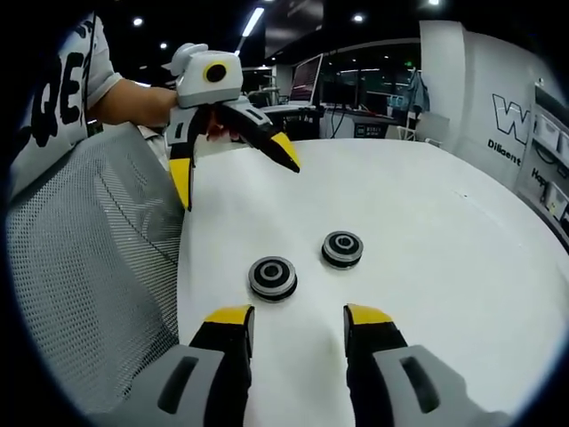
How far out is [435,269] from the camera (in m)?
0.17

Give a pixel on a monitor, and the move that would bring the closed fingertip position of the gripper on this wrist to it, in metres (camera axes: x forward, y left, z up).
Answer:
(307, 80), offset (0.518, -0.057, 0.648)

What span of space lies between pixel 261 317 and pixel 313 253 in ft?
0.29

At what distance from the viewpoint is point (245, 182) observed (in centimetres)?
34.7

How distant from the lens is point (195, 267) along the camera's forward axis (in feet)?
0.60

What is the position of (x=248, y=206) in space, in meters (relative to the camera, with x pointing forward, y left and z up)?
(0.279, 0.067, 0.017)

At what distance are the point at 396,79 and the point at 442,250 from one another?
376.1 centimetres

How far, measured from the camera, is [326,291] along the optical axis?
0.16m

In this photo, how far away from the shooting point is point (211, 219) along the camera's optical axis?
0.25 meters

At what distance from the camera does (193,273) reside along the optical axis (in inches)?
6.90

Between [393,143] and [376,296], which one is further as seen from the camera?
[393,143]

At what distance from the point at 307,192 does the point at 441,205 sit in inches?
10.53

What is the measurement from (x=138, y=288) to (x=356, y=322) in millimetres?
195

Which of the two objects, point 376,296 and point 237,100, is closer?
point 376,296

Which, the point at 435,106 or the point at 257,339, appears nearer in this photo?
the point at 257,339

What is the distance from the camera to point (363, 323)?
0.08 metres

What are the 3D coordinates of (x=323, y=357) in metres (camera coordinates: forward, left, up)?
(0.111, -0.023, -0.104)

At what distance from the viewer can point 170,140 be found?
0.15 meters
